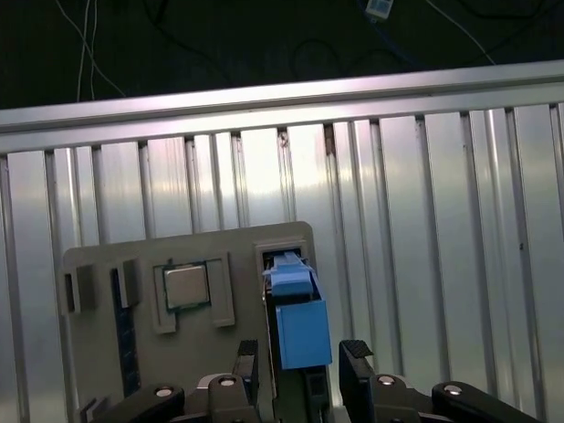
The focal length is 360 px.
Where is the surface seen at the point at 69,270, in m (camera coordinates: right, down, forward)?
(-0.162, 0.045, 0.272)

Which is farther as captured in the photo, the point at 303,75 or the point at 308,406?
the point at 303,75

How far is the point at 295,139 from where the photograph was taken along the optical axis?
0.313 metres

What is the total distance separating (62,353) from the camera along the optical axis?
29.9 cm

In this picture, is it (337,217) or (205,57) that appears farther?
(205,57)

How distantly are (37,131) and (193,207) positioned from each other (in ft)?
0.488

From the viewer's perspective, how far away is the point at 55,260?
0.303 m

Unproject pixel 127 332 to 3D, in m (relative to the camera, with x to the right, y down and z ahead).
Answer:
(-0.121, 0.094, 0.278)

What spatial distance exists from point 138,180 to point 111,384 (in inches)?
6.67

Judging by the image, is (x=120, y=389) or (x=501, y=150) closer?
(x=120, y=389)

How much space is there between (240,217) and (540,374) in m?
0.293

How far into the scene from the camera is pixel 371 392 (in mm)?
107

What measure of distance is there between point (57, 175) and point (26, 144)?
1.43 inches

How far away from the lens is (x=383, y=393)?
0.106 metres

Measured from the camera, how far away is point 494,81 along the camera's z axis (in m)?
0.316

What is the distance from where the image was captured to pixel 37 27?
1.143m

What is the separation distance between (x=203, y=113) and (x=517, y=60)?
1284 millimetres

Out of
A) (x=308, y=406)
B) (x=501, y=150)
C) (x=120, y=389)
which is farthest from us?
(x=501, y=150)

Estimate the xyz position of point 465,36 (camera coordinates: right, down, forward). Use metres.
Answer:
(0.599, -0.571, 1.185)

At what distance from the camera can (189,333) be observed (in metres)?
0.293

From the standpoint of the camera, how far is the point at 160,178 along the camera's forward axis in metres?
0.308

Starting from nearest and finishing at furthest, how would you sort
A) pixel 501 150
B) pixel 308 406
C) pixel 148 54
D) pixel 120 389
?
pixel 308 406, pixel 120 389, pixel 501 150, pixel 148 54

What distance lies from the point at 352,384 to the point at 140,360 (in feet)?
0.739
